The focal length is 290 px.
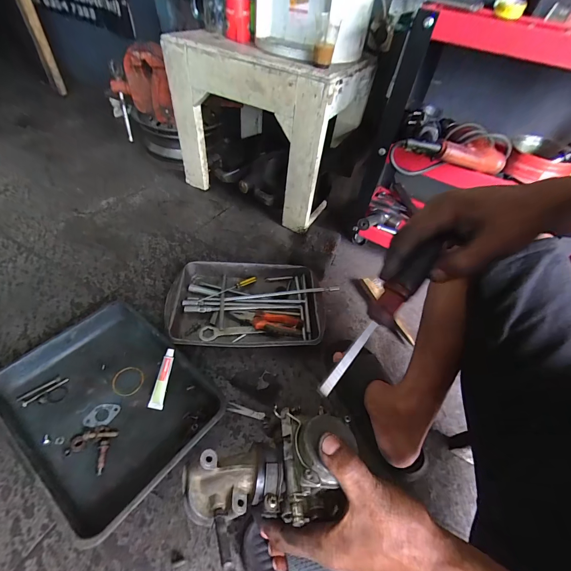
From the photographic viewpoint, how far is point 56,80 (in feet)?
5.344

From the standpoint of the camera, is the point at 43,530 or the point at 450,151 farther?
the point at 450,151

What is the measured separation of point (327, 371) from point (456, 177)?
0.505 m

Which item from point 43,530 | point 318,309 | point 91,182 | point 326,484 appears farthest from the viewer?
point 91,182

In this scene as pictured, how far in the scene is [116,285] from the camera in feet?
2.446

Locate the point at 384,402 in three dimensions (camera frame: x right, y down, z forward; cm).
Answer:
(17.5, 20.8, 51.3)

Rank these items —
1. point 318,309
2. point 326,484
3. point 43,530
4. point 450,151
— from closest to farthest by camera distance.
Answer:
1. point 326,484
2. point 43,530
3. point 450,151
4. point 318,309

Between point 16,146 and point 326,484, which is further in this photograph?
point 16,146

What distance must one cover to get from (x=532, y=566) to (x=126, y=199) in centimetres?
121.5

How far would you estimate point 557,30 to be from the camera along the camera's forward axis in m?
0.603

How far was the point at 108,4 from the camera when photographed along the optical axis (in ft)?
4.724

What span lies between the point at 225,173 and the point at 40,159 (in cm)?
76.8

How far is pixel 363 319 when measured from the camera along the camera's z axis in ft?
2.455

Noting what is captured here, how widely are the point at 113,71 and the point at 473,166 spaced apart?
126.1cm

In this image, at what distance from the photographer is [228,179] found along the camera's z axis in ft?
3.403

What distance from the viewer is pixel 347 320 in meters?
0.738

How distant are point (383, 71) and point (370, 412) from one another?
0.955 meters

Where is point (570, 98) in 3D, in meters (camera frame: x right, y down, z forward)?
(0.717, -0.471, 0.727)

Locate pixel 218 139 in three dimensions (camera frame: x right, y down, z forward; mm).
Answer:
(-264, -573, 1135)

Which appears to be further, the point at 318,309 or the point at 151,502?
the point at 318,309

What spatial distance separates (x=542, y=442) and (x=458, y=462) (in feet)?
0.707

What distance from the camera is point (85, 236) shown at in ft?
2.827

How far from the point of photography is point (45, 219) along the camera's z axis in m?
0.890
